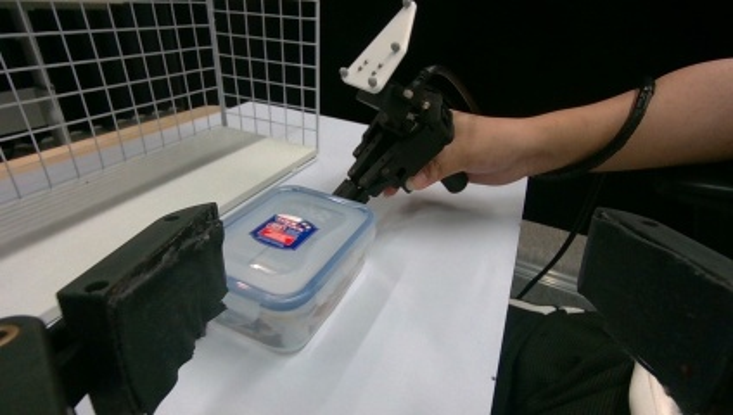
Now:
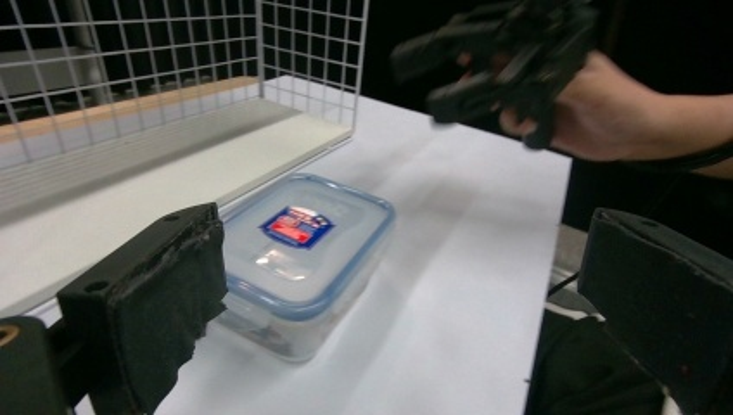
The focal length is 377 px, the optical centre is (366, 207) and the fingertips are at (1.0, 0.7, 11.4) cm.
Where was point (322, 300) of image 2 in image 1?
[305, 291]
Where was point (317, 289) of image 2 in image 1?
[301, 283]
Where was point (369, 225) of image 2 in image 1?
[349, 227]
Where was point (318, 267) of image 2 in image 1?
[303, 264]
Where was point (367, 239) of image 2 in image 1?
[347, 239]
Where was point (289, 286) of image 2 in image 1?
[276, 281]
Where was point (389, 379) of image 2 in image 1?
[374, 368]
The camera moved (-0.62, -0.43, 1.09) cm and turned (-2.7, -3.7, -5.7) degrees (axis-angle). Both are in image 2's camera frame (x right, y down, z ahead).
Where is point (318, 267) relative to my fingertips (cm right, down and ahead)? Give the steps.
Match in image 1: (303, 264)
Lens distortion: too large to triangulate
Depth by eye ≈ 20.3 cm
Right of the camera = (x − centre x) × depth ÷ focal length = (318 − 366) × 20.3 ÷ 377 = -2.6 cm
Down from the camera = (y − centre y) × depth ÷ focal length = (267 − 207) × 20.3 ÷ 377 = 3.2 cm
From the fingertips = (right, down, depth) − fingertips = (-2.6, 3.2, 20.3) − (1.0, 0.7, 11.4) = (-3.6, 2.5, 8.9) cm
Between the fingers? no
